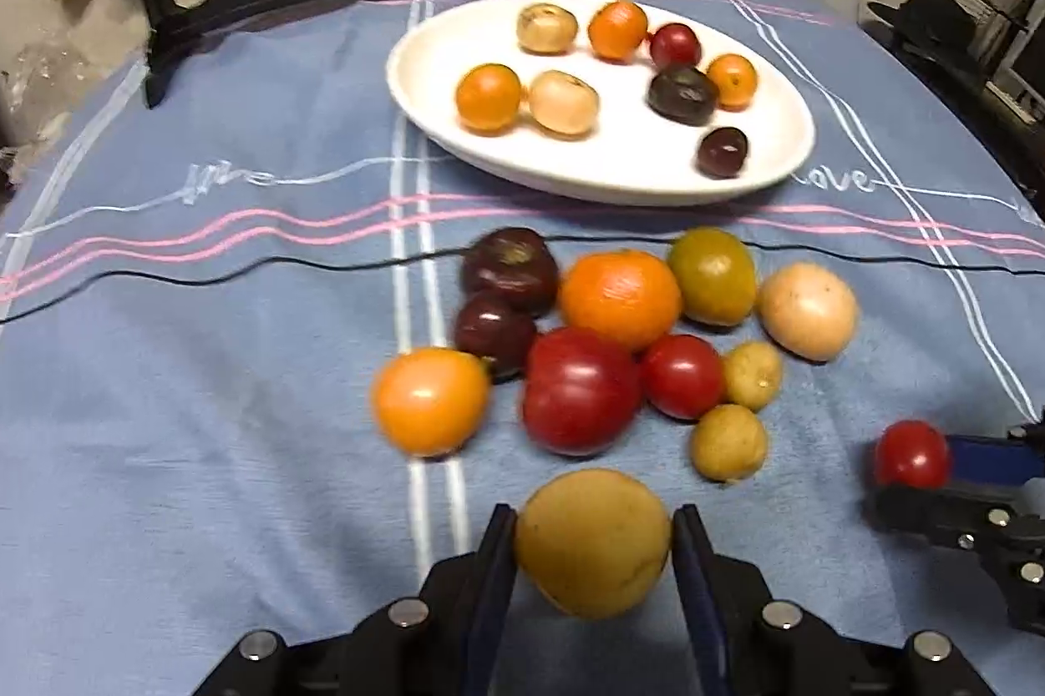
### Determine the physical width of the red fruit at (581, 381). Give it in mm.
38 mm wide.

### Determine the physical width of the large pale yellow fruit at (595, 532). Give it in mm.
34 mm wide.

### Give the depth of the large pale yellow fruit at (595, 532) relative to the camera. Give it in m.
I'd say 0.106 m.

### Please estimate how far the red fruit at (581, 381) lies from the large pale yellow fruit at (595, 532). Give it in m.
0.059 m

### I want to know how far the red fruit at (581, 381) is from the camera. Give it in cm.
Looks like 15.5 cm.

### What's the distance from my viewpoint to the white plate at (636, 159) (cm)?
Depth: 25.4 cm.

